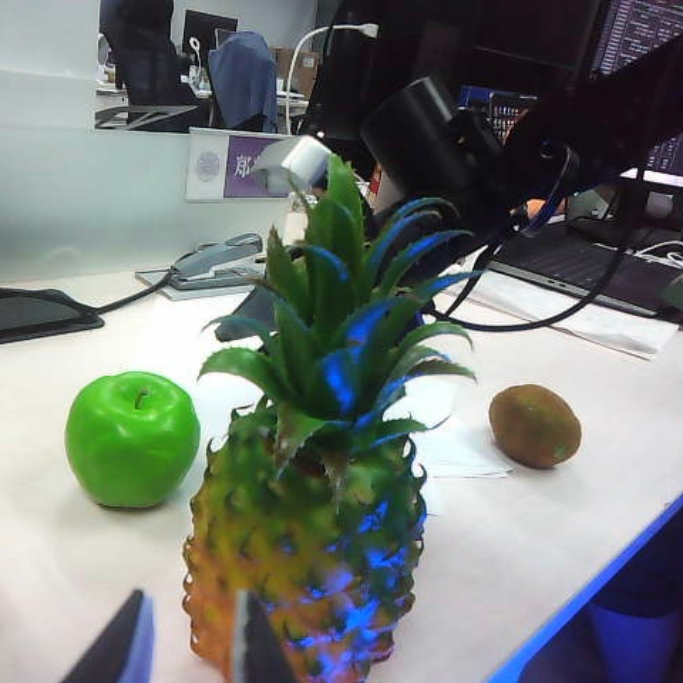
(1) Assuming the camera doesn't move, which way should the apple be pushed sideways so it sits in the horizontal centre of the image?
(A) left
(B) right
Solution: (B)
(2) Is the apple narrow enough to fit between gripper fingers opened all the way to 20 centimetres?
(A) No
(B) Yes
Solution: (B)
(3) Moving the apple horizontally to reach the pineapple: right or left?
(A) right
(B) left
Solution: (A)
